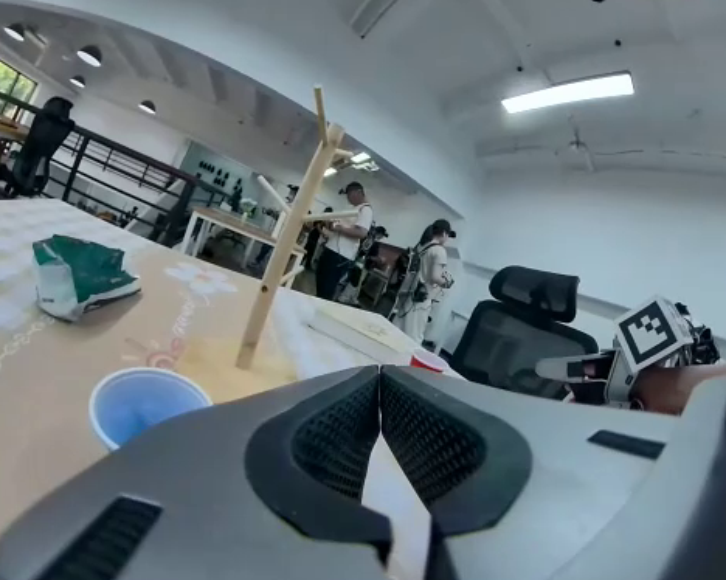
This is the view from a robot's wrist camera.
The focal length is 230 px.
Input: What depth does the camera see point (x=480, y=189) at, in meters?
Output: 3.591 meters or so.
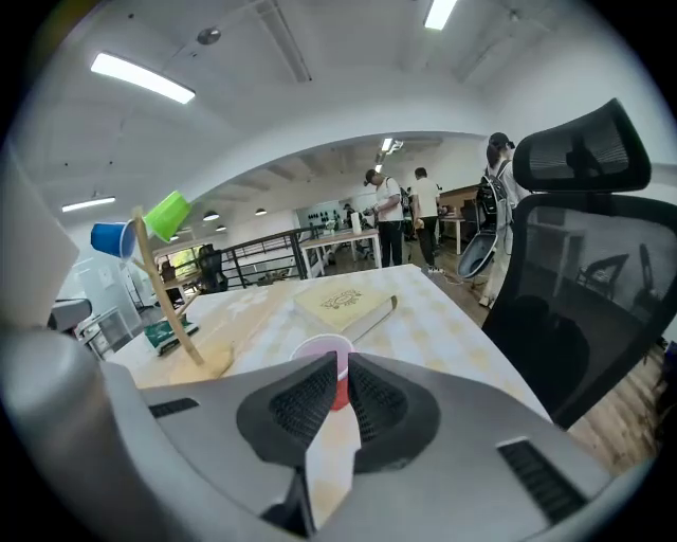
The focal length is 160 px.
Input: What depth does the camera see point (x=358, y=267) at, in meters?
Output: 3.312 meters or so.
